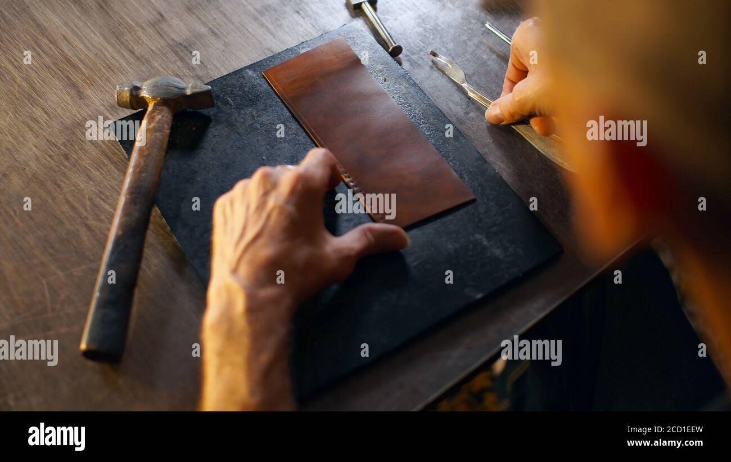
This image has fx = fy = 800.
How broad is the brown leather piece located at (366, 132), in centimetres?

8.2 centimetres

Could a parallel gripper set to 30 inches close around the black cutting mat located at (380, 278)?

yes

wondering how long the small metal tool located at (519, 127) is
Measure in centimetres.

19.3 centimetres

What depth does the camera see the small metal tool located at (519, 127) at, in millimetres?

827 millimetres

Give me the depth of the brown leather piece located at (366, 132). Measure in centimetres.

80.1 centimetres

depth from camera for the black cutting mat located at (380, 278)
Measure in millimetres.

711 millimetres

